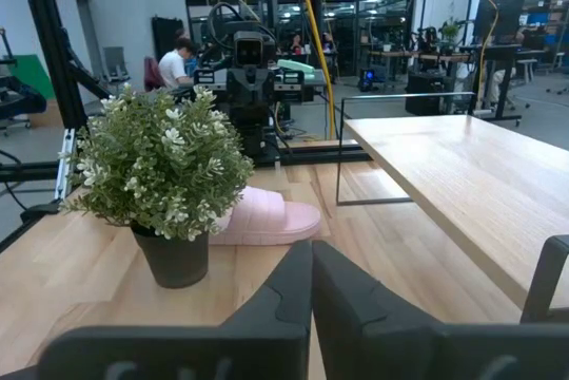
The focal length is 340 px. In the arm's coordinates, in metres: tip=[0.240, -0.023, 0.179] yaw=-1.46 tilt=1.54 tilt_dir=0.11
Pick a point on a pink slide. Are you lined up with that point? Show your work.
Pink slide: at (269, 221)
Where the gripper would land, going straight down: below the image
Offset right in the image ≈ -0.035 m
Offset up in the image ≈ 0.322 m
Image right, in the arm's axes = (cos(yaw), sin(yaw)) = (cos(-1.46), sin(-1.46)) = (0.111, -0.994)
Image up, in the arm's axes = (-sin(yaw), cos(yaw)) = (0.994, 0.111)
Move = offset right × image right + offset up × image up = -0.035 × (0.111, -0.994) + 0.322 × (0.994, 0.111) = (0.316, 0.071) m
Goal = tip + move = (0.240, -0.023) + (0.316, 0.071) = (0.556, 0.048) m
Distance to move = √(0.316² + 0.071²) = 0.324 m
Lined up (within 0.02 m)? 0.324 ≥ 0.02, so no
